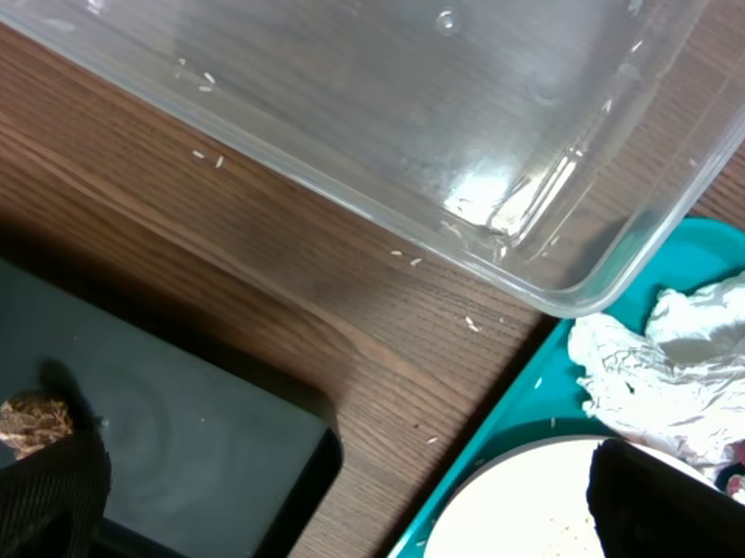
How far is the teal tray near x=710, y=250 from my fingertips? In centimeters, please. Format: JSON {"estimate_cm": 26}
